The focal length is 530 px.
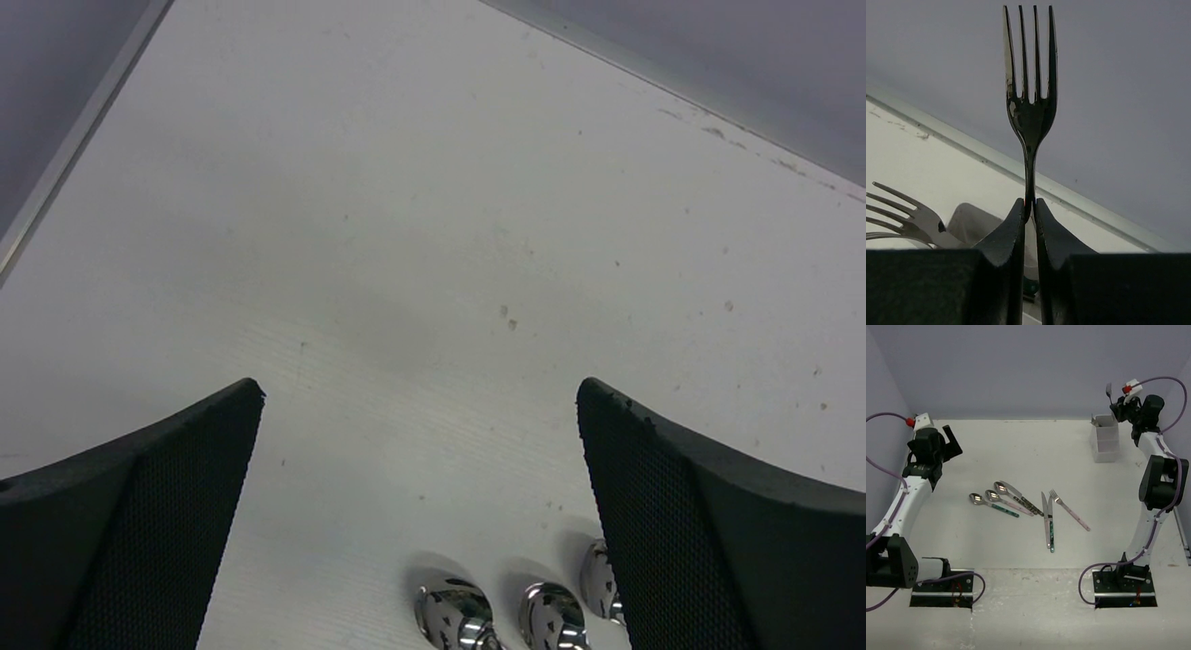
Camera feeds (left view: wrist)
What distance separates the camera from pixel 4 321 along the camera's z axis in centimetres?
31.1

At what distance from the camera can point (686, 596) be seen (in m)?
0.081

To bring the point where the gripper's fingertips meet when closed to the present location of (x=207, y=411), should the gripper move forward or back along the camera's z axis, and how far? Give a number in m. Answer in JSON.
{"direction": "back", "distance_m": 0.027}

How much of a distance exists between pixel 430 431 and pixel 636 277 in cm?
19.6

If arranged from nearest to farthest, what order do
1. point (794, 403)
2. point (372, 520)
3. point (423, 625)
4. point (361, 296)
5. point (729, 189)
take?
point (423, 625), point (372, 520), point (361, 296), point (794, 403), point (729, 189)

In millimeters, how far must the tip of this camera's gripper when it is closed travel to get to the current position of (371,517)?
207

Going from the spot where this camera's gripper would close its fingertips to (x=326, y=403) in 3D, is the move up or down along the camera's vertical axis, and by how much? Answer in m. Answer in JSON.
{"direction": "down", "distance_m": 0.023}

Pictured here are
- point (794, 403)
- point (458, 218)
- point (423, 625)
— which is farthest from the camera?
point (794, 403)

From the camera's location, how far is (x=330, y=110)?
379 mm

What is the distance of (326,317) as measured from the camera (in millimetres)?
349

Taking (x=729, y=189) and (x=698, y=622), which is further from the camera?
(x=729, y=189)

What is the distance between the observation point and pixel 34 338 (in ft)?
1.025

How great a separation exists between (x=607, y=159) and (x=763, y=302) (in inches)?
6.70

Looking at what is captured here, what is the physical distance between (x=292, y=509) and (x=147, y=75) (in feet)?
1.005

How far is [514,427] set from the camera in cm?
35.8

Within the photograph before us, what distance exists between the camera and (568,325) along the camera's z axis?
0.381m

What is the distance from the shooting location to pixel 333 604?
1.033 feet

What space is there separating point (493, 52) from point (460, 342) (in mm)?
235

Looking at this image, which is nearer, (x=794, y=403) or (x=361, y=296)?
(x=361, y=296)

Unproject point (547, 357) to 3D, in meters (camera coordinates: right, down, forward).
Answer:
(0.075, 0.020, 0.373)

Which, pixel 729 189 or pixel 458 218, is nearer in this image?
pixel 458 218

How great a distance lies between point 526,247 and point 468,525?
7.76 inches

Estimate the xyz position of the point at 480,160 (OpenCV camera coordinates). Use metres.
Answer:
(0.029, -0.126, 0.394)

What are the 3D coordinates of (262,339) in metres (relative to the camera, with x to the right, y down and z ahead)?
(-0.114, 0.006, 0.338)

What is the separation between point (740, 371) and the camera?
402 mm

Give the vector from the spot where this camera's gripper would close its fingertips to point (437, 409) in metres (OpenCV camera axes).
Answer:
(0.006, 0.029, 0.202)

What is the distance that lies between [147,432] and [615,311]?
34.2 centimetres
